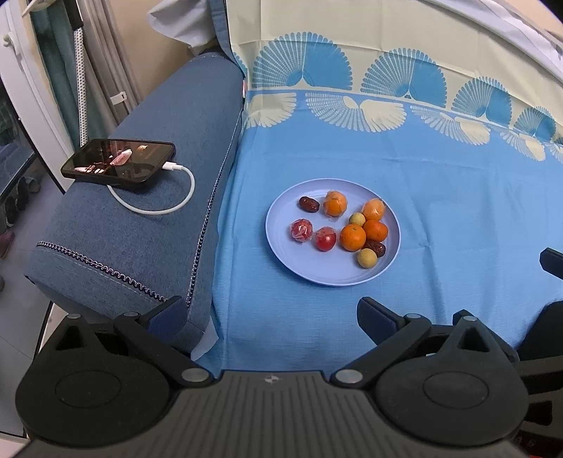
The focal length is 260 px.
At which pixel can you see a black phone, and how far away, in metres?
(118,161), 0.266 metres

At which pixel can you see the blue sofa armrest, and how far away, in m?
(140, 229), 0.245 m

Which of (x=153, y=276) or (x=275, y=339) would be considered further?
(x=275, y=339)

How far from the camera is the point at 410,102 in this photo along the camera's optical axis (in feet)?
2.01

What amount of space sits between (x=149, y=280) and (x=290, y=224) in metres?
0.23

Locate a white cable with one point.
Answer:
[170, 210]

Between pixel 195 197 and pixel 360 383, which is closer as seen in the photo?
pixel 360 383

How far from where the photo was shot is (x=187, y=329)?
0.860 ft

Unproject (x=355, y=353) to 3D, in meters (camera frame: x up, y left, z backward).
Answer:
(-0.144, -0.099, -0.283)

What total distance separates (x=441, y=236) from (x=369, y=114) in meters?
0.39

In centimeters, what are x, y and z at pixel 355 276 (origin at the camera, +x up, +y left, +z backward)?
(-5.6, -11.1, -34.1)

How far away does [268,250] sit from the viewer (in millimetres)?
376

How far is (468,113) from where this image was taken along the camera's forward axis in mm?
592

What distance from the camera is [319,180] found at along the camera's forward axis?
16.96 inches

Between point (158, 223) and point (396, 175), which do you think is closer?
point (158, 223)

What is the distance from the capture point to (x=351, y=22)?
0.49m

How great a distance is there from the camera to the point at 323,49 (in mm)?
544

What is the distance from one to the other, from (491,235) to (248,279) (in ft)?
1.43

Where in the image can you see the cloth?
[422,176]

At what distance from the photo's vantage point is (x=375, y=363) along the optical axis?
2.55 inches

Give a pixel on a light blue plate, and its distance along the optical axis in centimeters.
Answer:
(309, 264), 35.9 centimeters

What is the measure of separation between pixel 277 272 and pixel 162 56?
0.92 m
